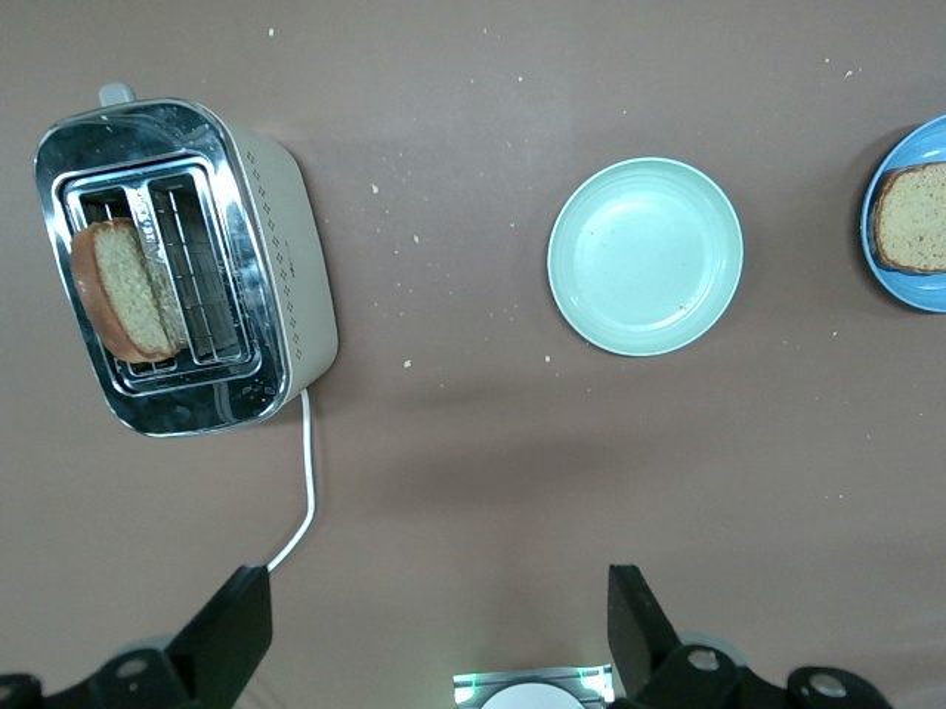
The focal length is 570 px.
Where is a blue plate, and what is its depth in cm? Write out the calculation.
Pixel: (645, 247)
Endpoints: (645, 158), (645, 355)
Span in the image = 355 - 158 = 197 px
True span ~ 19.8 cm
Depth = focal length * true span / span in the image = 570 * 19.8 / 197 = 57.3 cm
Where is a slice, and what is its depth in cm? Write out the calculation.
Pixel: (126, 291)
Endpoints: (101, 224), (151, 361)
Span in the image = sqrt((151 - 101)**2 + (361 - 224)**2) = 146 px
True span ~ 10.1 cm
Depth = focal length * true span / span in the image = 570 * 10.1 / 146 = 39.4 cm
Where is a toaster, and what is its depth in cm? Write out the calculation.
Pixel: (215, 198)
Endpoints: (146, 100), (237, 426)
Span in the image = sqrt((237 - 146)**2 + (426 - 100)**2) = 338 px
True span ~ 24.5 cm
Depth = focal length * true span / span in the image = 570 * 24.5 / 338 = 41.3 cm
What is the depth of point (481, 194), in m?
0.587
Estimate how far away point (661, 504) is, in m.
0.655
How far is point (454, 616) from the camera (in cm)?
68.6
